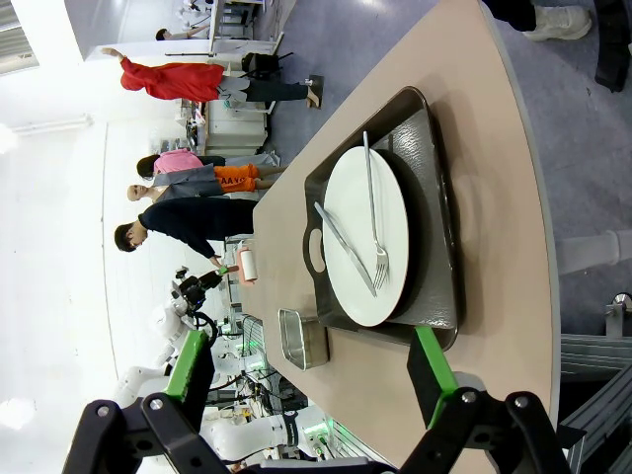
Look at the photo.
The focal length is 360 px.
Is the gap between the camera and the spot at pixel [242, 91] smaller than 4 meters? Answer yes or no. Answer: Yes
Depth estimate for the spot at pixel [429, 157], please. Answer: 0.38 meters
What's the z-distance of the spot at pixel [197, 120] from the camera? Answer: 4.22 meters
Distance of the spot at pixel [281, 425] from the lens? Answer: 1.08 meters
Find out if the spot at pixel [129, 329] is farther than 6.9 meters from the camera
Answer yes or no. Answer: No
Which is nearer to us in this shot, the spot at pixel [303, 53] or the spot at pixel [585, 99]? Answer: The spot at pixel [585, 99]
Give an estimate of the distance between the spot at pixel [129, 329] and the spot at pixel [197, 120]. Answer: 2.96 meters
